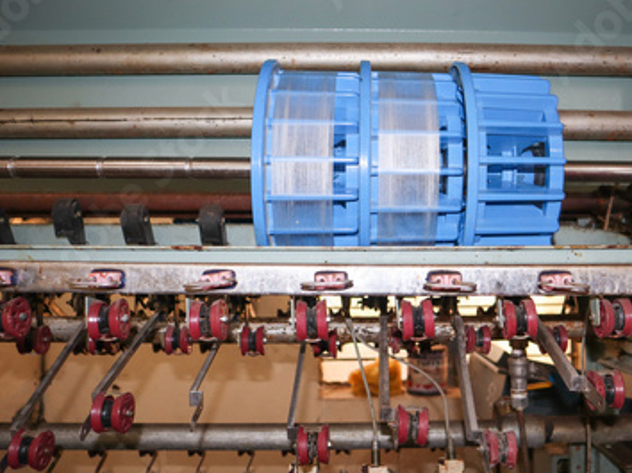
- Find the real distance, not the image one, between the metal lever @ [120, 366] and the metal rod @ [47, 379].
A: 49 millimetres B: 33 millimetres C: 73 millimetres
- C
